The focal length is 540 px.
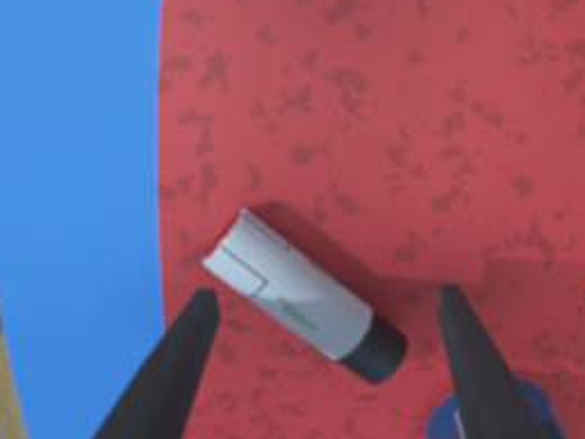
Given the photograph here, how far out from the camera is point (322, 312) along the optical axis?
0.16m

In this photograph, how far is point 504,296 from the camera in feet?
0.59

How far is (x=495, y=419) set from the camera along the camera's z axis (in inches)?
3.91

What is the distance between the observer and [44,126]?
16.6 cm

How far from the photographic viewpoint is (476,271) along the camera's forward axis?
17.5 cm

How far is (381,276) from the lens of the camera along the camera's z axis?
178mm

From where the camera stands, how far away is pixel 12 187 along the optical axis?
17.5 cm

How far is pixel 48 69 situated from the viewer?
0.519 ft
